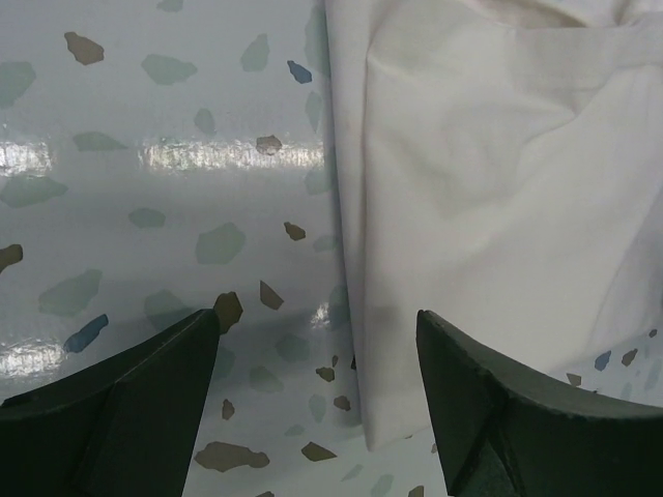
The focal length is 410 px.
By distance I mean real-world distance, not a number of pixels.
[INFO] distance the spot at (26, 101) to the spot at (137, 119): 1.2 in
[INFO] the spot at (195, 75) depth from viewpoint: 5.6 in
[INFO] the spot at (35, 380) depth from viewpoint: 5.2 in
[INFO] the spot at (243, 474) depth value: 6.6 in
